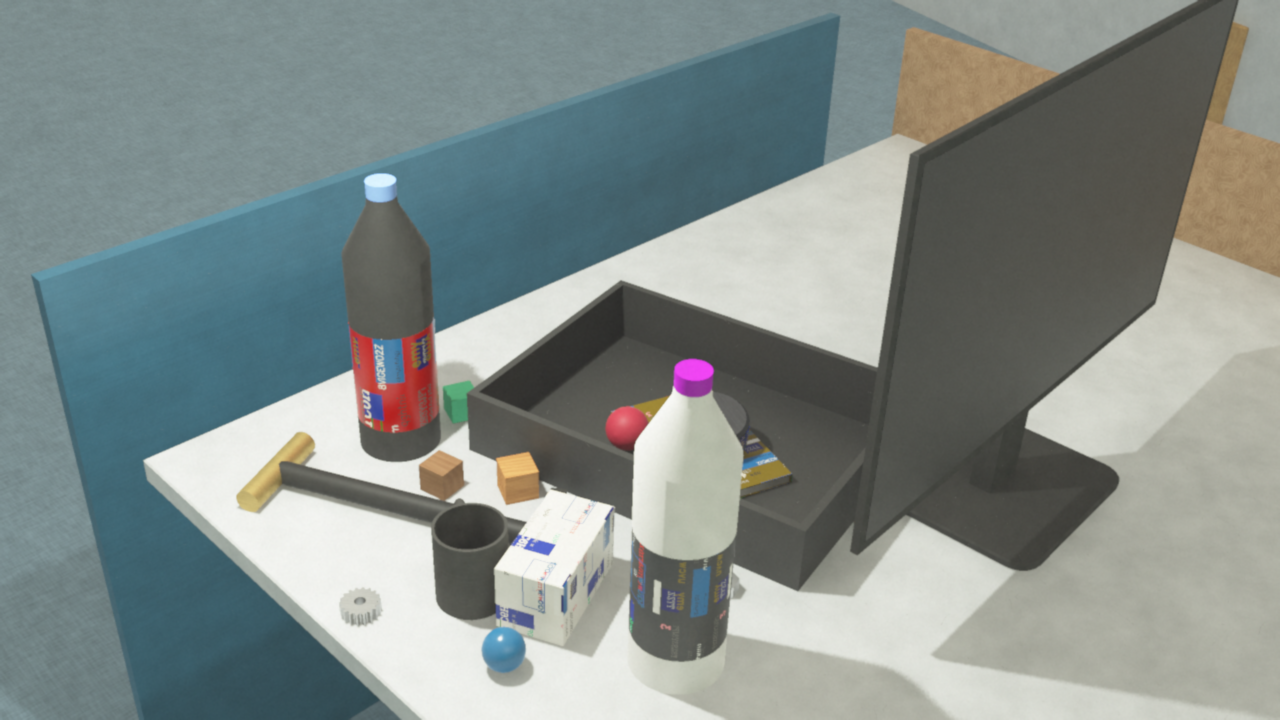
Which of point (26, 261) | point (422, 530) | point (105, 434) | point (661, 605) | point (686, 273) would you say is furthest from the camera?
point (26, 261)

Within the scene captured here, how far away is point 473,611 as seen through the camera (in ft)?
4.09

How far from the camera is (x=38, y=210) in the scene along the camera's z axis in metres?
3.52

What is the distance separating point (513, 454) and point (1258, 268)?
1.11m

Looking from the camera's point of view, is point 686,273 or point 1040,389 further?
point 686,273

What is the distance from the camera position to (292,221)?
64.83 inches

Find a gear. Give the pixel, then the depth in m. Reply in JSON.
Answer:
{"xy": [360, 606], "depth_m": 1.245}

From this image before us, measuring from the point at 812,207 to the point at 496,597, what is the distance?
38.28 inches

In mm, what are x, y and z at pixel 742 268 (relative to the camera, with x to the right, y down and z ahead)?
(139, -124, 1839)

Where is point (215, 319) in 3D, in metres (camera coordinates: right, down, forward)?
(-0.510, -0.049, 1.626)

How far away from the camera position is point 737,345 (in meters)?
1.58

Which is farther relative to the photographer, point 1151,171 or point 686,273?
point 686,273

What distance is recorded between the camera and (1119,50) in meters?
1.19

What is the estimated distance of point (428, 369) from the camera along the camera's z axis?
4.641 feet

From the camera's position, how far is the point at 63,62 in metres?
4.41

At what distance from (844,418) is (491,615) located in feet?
1.63

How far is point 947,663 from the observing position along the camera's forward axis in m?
1.23

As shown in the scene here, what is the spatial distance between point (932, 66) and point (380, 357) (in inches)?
45.54

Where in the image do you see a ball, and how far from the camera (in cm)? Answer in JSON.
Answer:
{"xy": [626, 427], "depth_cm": 143.2}
